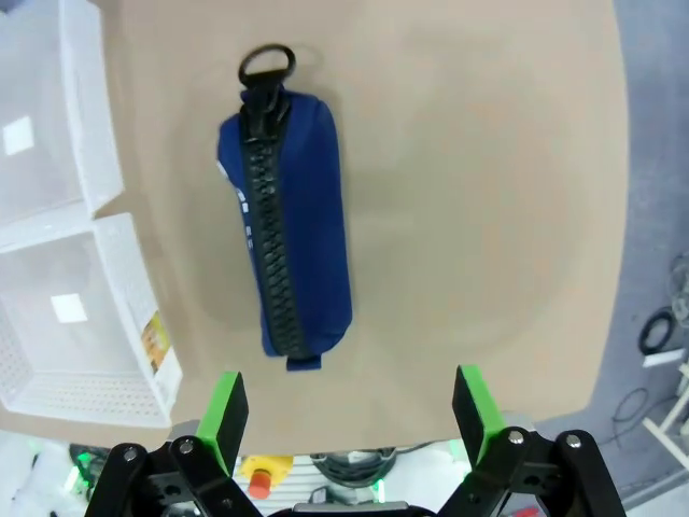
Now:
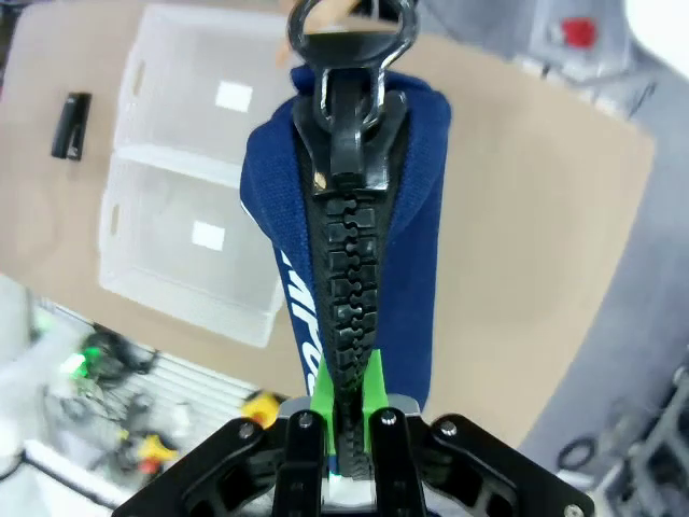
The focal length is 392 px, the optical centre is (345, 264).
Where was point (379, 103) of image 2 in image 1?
moved
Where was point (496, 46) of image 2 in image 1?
out of view
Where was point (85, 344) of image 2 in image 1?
[71, 454]
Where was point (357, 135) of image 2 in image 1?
moved
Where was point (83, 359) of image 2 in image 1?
[77, 468]
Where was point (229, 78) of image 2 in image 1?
[3, 117]
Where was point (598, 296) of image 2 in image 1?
[621, 150]
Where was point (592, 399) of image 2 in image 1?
[649, 270]
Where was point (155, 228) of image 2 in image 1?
[28, 322]
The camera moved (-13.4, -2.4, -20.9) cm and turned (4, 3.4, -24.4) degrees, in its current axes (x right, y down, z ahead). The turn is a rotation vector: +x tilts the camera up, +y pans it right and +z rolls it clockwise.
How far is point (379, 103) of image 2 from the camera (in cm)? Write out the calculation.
Same point in image 1: it moved, so can't triangulate
Depth ≈ 9.7 cm
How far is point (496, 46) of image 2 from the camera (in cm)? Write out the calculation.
Same point in image 1: out of view, so can't triangulate
Depth ≈ 117.8 cm
